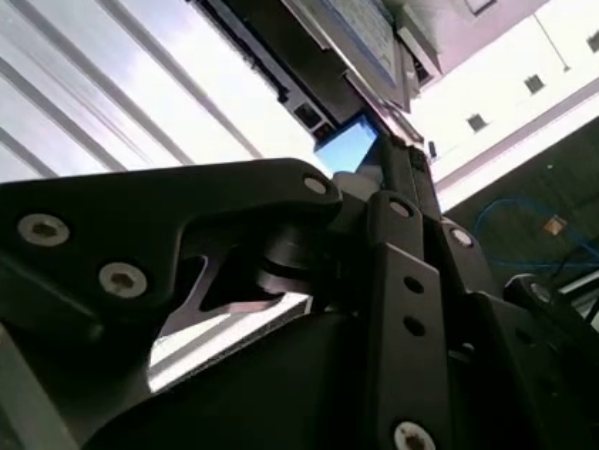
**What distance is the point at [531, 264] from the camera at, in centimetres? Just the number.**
137.6

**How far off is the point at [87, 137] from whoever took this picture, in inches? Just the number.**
14.4

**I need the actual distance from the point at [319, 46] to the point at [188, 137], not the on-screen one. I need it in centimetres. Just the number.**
20.9

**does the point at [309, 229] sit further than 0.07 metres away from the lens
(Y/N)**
Y.

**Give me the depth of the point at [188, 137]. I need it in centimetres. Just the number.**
35.9

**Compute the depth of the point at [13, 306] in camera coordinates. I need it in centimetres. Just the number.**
7.6

